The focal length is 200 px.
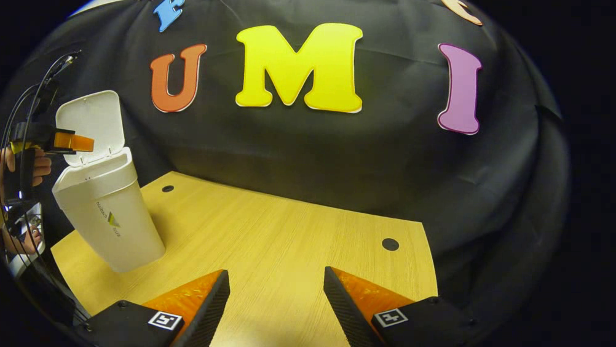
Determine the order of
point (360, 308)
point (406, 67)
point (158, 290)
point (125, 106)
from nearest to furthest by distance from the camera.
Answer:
point (360, 308) → point (158, 290) → point (406, 67) → point (125, 106)

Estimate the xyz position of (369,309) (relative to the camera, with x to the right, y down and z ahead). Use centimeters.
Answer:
(3.7, 8.2, 7.9)

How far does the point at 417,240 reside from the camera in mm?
543

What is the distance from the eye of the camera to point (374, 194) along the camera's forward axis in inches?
23.83

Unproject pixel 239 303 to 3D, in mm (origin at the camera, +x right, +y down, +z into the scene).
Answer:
(-131, 306, 305)

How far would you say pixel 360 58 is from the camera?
41.2 centimetres

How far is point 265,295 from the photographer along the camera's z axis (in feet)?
1.112

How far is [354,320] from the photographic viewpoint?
7.5 centimetres

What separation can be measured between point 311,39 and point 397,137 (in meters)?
0.373

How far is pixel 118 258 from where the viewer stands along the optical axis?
0.838 feet

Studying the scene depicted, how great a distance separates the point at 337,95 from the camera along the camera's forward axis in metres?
0.472

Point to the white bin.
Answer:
(107, 218)

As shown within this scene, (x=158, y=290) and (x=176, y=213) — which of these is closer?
(x=158, y=290)

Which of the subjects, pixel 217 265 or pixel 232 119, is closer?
pixel 217 265

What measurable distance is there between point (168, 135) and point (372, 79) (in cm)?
79.1

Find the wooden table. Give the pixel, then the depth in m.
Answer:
[276,234], 0.538 m

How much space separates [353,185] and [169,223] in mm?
612

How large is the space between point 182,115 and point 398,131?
28.61 inches

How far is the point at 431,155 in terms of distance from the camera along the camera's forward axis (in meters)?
0.484
